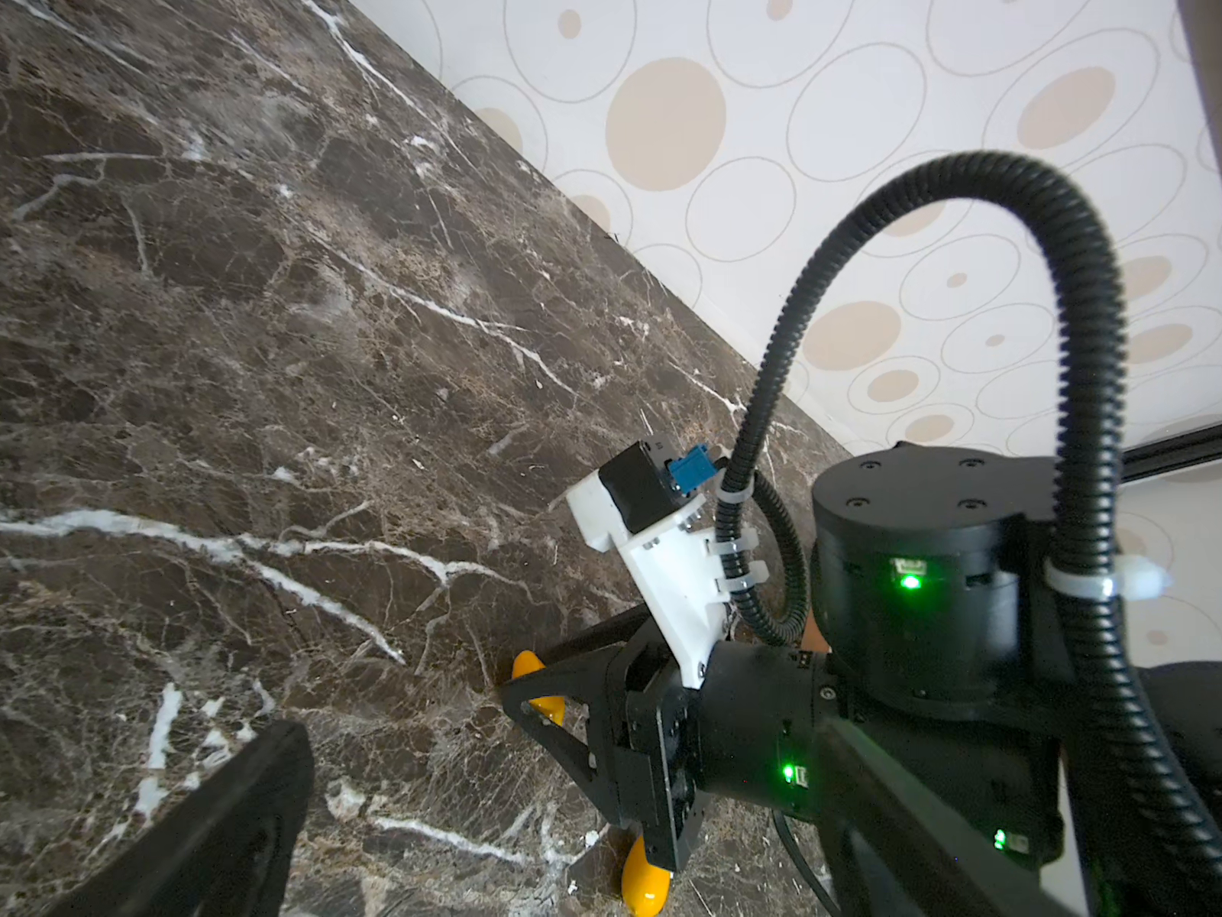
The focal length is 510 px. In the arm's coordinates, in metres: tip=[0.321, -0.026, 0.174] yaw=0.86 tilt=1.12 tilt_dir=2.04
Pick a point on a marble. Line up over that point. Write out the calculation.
Marble: at (247, 351)
Spot straight below the gripper: (297, 763)
Error right in the image: about -0.063 m
Error up in the image: about 0.166 m
Image right, in the arm's axes = (cos(yaw), sin(yaw)) = (cos(0.86), sin(0.86)) = (0.652, 0.758)
Image up, in the arm's axes = (-sin(yaw), cos(yaw)) = (-0.758, 0.652)
Move = error right * image right + error up * image up = -0.063 * (0.652, 0.758) + 0.166 * (-0.758, 0.652) = (-0.167, 0.060) m
New position = tip + move = (0.321, -0.026) + (-0.167, 0.060) = (0.154, 0.034) m
Length of the move = sqrt((-0.167)^2 + 0.060^2) = 0.177 m
Lined up to begin with (within 0.02 m)? 0.177 >= 0.02, so no
